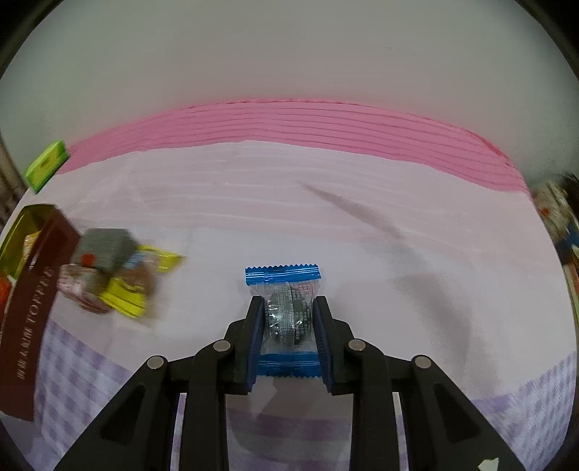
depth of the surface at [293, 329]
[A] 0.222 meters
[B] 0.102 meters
[B] 0.102 meters

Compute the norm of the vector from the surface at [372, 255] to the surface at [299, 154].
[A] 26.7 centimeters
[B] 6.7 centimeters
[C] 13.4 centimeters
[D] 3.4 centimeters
[C] 13.4 centimeters

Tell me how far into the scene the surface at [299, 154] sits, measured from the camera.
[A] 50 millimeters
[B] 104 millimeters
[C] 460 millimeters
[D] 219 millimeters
[D] 219 millimeters

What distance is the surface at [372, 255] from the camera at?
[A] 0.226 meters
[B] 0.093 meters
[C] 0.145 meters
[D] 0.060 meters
[C] 0.145 meters

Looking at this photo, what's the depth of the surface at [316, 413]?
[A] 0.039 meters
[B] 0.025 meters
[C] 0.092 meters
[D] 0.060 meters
[C] 0.092 meters

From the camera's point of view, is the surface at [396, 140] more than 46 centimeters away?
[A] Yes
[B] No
[B] No

